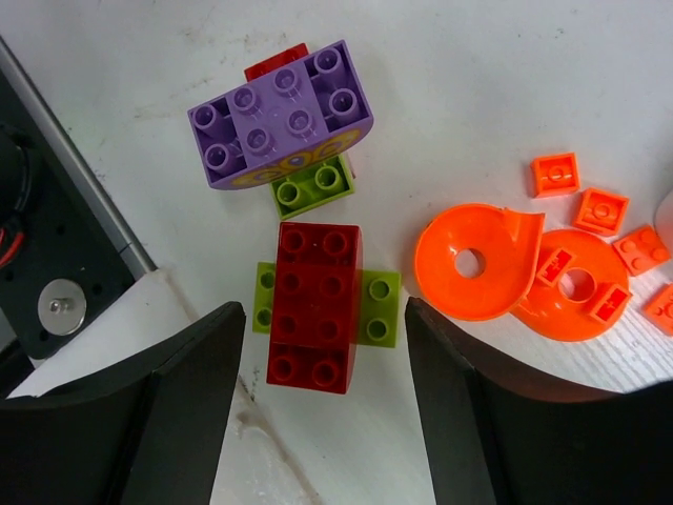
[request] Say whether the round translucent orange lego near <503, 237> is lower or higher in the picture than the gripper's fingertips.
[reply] higher
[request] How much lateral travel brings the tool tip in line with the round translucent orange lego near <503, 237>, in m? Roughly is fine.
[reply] right 0.07
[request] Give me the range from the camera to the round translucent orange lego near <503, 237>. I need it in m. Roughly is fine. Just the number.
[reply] 0.17
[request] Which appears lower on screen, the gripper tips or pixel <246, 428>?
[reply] pixel <246, 428>
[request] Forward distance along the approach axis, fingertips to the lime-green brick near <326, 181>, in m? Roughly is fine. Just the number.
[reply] 0.05
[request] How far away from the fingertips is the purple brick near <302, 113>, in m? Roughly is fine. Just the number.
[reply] 0.07
